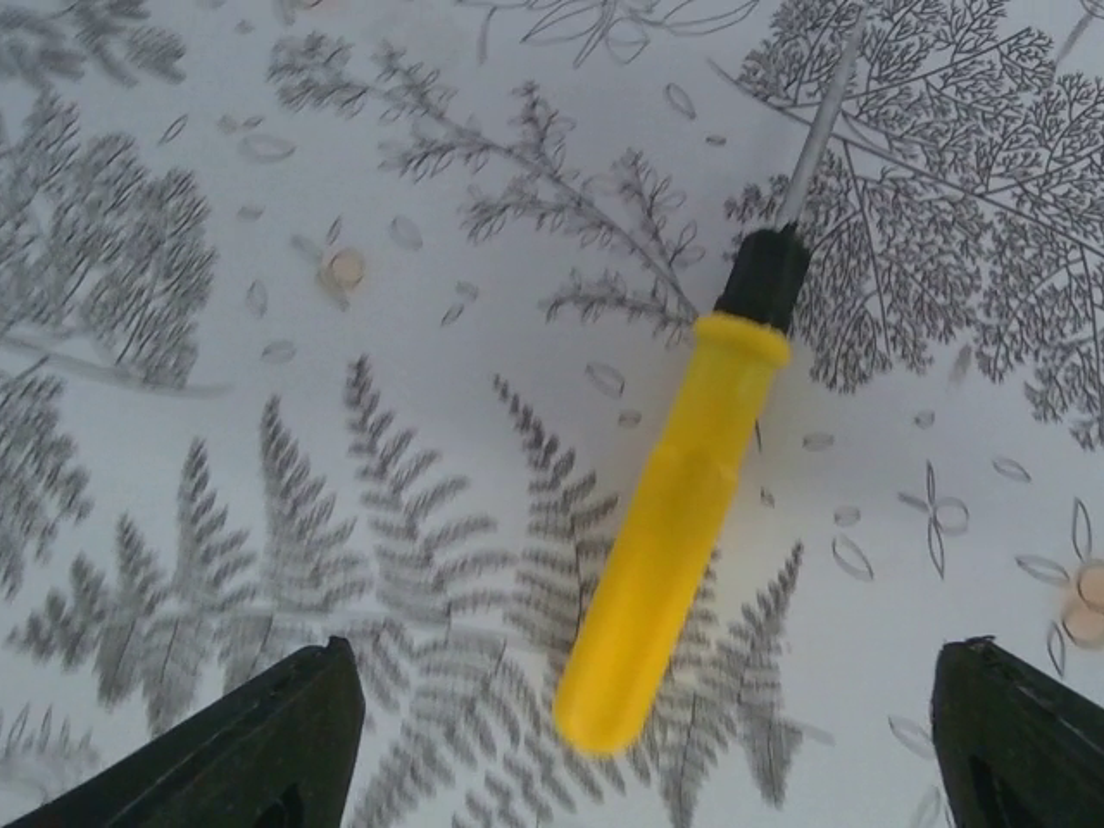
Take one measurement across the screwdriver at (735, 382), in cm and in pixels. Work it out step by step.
True span: about 1.5 cm
Endpoints: (689, 365), (766, 395)
Span in pixels = sqrt((766 - 689)^2 + (395 - 365)^2) = 83 px
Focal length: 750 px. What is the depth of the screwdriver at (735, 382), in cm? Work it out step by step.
Distance from the camera = focal length * true span / span in pixels = 750 * 1.5 / 83 = 13.6 cm
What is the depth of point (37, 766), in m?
0.147
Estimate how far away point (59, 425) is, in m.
0.153
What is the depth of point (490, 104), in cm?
15.6
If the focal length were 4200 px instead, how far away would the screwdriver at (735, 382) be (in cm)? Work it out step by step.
Distance from the camera = focal length * true span / span in pixels = 4200 * 1.5 / 83 = 75.9 cm
